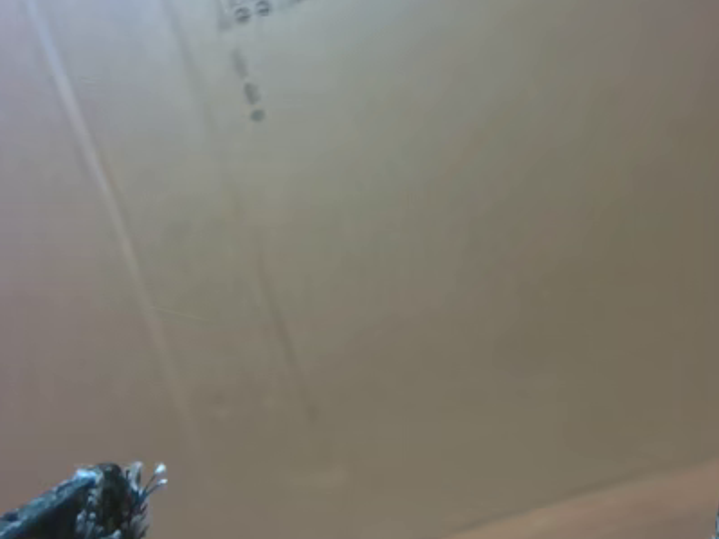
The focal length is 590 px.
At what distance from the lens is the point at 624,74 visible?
0.58m

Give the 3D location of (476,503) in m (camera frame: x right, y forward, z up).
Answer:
(0.136, 0.655, -0.270)

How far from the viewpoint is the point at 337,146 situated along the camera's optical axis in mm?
638

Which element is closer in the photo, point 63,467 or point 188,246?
point 188,246

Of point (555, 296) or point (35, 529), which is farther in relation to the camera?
point (555, 296)

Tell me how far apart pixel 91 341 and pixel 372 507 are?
0.37 m

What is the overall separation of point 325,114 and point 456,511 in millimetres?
468

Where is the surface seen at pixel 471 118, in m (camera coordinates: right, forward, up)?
(0.120, 0.613, 0.160)

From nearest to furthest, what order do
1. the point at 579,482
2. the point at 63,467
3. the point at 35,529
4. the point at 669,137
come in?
the point at 35,529, the point at 669,137, the point at 579,482, the point at 63,467

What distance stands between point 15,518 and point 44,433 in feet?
2.41

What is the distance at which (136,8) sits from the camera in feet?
2.14

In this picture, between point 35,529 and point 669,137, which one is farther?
point 669,137

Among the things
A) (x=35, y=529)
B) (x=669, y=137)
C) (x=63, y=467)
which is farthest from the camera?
(x=63, y=467)

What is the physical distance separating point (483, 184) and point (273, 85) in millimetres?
247

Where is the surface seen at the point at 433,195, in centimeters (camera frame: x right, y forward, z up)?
(8.1, 62.7, 7.9)

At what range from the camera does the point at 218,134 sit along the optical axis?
656 millimetres

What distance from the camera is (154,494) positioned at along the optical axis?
2.326 ft

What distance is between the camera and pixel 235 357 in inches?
26.73

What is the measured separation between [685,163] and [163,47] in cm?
56.9

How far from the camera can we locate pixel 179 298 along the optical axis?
2.234 ft

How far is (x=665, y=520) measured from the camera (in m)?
0.53

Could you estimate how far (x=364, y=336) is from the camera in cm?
65.5

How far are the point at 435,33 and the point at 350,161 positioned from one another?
16.0cm
